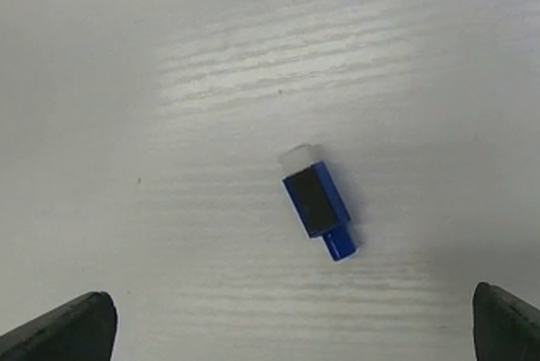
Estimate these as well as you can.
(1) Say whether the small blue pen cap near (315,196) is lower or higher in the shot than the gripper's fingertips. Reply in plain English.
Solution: The small blue pen cap near (315,196) is higher in the shot.
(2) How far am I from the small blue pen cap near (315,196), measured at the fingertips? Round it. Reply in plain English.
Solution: The distance separating the small blue pen cap near (315,196) from the fingertips is 6 cm.
